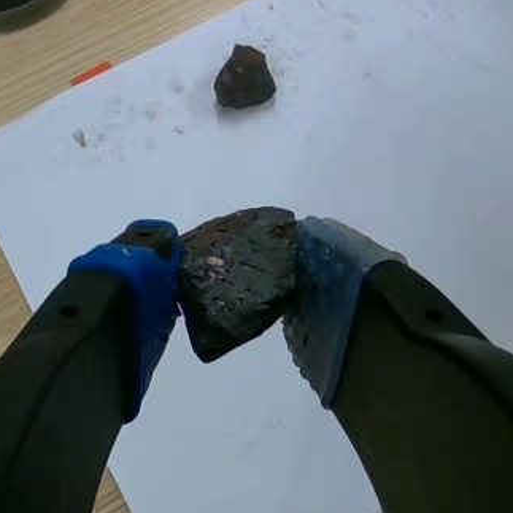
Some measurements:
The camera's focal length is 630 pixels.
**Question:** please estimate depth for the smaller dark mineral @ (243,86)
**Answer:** 10.1 in

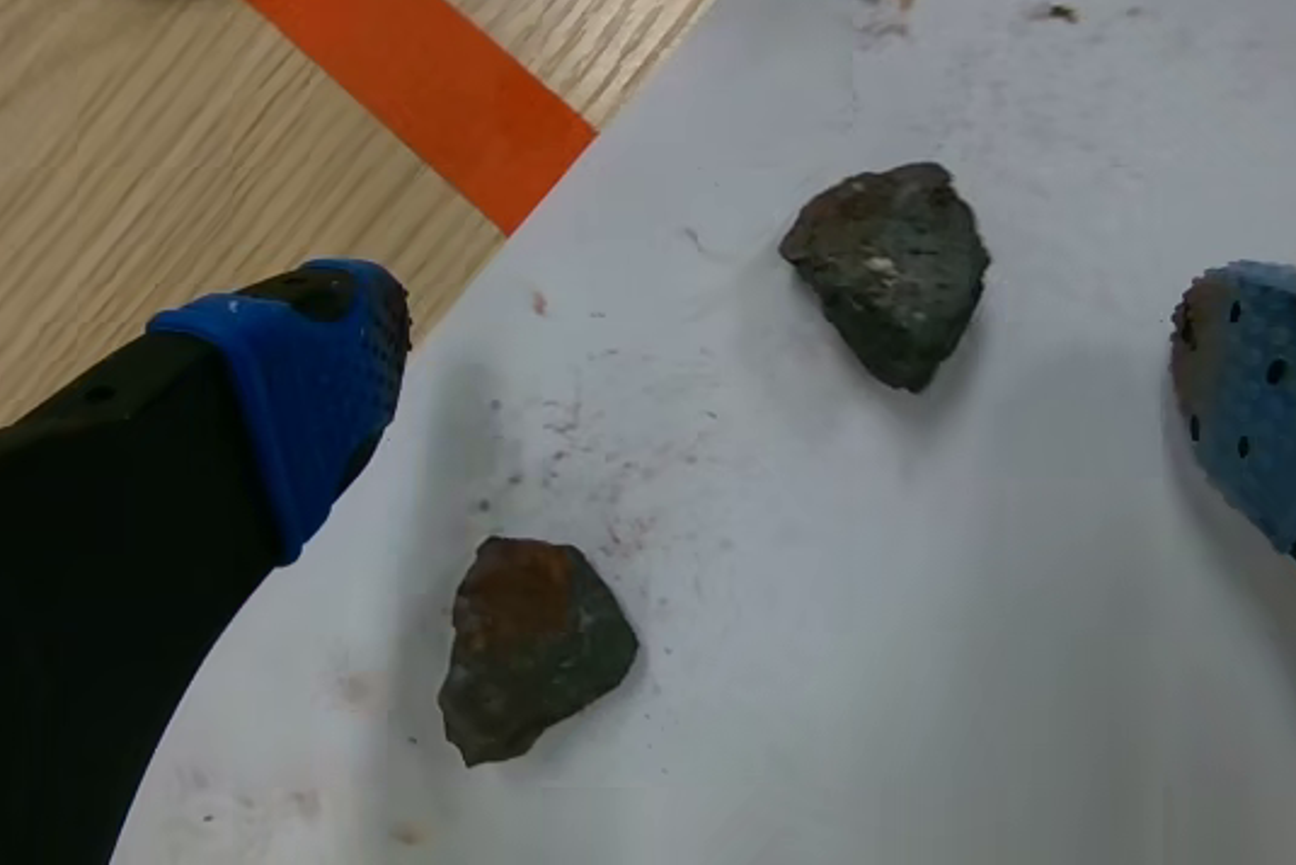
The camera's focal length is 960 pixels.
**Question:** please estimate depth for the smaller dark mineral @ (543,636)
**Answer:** 4.6 in

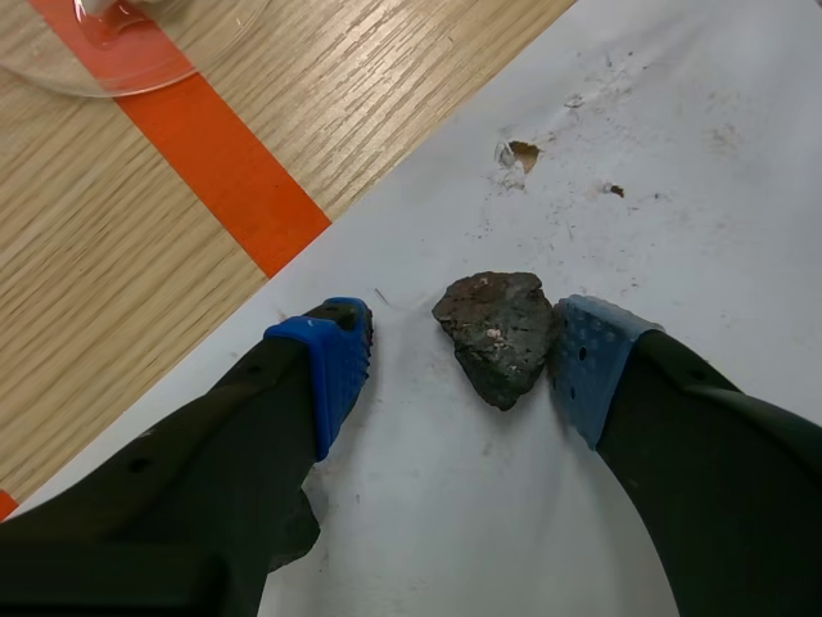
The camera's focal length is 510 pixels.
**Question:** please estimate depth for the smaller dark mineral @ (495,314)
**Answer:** 4.0 in

